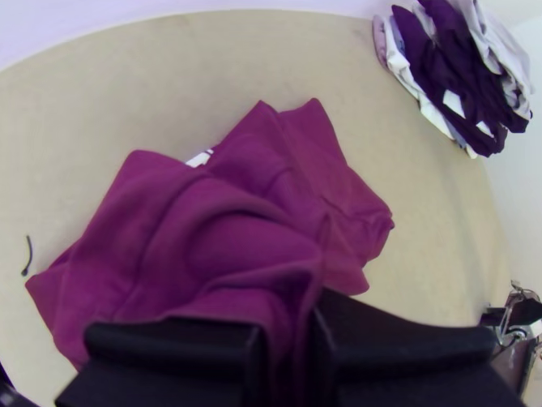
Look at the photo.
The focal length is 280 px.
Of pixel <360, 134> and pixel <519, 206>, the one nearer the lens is pixel <360, 134>.
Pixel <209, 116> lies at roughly 9.8 inches from the camera.
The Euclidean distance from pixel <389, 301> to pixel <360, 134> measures 8.5 inches.
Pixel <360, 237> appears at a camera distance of 10.1 inches.
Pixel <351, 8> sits 18.7 inches from the camera.
